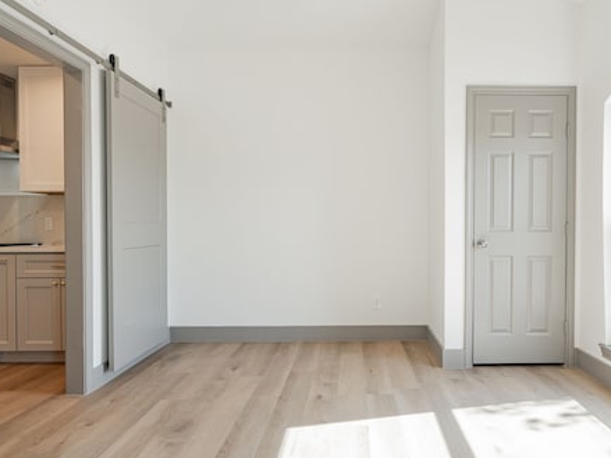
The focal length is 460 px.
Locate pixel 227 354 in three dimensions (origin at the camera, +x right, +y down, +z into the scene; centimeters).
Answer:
(-68, 112, 419)

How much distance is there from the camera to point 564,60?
341cm

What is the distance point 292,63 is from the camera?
4546 mm

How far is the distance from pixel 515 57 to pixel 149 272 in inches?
139

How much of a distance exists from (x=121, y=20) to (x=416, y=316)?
3608 mm

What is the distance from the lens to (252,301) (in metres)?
4.62

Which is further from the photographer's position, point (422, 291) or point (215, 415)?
point (422, 291)

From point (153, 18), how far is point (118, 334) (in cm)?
265

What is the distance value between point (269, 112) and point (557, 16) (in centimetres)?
267

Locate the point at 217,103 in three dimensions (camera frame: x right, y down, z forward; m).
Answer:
(-0.84, -1.24, 4.64)

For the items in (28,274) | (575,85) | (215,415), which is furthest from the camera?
(28,274)

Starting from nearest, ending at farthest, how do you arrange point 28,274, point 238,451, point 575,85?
point 238,451 < point 575,85 < point 28,274

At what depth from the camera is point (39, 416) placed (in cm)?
293

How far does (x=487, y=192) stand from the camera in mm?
3500

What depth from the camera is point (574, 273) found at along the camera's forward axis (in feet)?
11.2

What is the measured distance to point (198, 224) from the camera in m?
4.67

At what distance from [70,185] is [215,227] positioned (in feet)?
5.10

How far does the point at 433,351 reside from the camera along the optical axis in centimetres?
391

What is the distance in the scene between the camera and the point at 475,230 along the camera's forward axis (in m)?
3.52

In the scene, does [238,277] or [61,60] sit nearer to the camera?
[61,60]

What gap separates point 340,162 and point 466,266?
1666 mm

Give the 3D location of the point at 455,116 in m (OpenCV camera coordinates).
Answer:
(1.20, -0.89, 3.50)

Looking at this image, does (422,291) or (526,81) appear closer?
(526,81)
